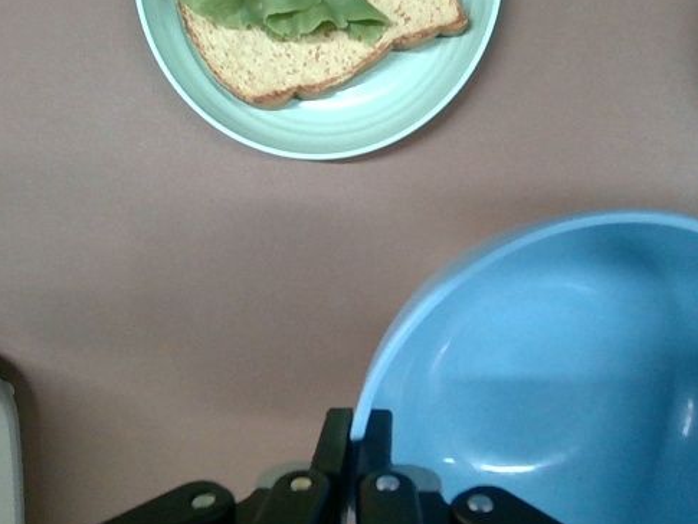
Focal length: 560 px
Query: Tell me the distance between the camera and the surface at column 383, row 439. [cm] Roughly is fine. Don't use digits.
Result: fourteen centimetres
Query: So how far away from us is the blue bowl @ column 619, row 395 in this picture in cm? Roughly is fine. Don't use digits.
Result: eighteen centimetres
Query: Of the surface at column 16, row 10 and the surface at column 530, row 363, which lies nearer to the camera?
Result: the surface at column 530, row 363
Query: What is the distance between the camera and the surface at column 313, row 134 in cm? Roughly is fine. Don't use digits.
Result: thirty-two centimetres
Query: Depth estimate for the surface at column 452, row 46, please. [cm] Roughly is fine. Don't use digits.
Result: thirty-one centimetres
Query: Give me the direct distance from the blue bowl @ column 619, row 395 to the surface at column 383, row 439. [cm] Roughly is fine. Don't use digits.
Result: nine centimetres
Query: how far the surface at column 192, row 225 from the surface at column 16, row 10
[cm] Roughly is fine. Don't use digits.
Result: sixteen centimetres
